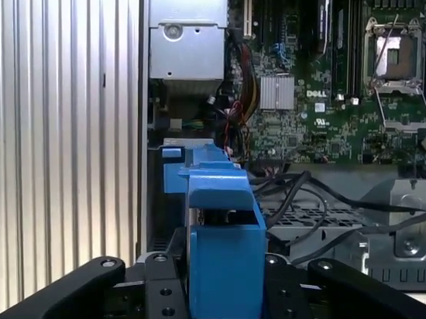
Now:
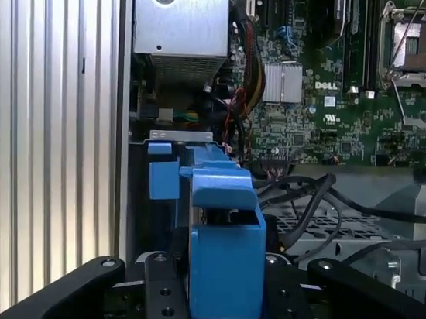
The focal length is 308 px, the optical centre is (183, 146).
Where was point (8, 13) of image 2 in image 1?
[40, 37]
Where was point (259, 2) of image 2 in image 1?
[255, 23]
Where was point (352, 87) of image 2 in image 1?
[339, 95]
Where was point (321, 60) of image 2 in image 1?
[311, 71]
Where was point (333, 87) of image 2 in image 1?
[322, 94]
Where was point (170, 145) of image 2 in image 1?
[179, 150]
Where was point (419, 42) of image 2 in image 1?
[399, 53]
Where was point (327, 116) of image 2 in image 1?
[317, 120]
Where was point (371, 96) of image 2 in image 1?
[355, 102]
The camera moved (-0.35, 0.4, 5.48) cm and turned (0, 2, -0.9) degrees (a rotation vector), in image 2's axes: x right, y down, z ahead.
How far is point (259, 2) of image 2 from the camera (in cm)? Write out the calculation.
Same point in image 1: (255, 23)
Lens distortion: small
Without the rotation = (255, 23) rotated by (0, -2, 0.9) degrees = (246, 25)
Parallax in y = 25 - 2 = 23 px
Pixels from centre = 25 - 146 = -121 px
Depth = (focal length * move down - pixels from centre * move ahead) / parallax = (308 * 0.4 - (-121) * 5.48) / 23 = (123.2 - (-663.08)) / 23 = 786.28 / 23 = 34.2 cm
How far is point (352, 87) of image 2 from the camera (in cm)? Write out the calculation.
Same point in image 1: (339, 95)
Lens distortion: small
Without the rotation = (339, 95) rotated by (0, -2, 0.9) degrees = (326, 98)
Parallax in x = 326 - 352 = -26 px
Pixels from centre = 326 - 183 = 143 px
Depth = (focal length * move right - pixels from centre * move ahead) / parallax = (308 * (-0.35) - 143 * 5.48) / (-26) = (-107.8 - 783.64) / (-26) = -891.44 / (-26) = 34.3 cm
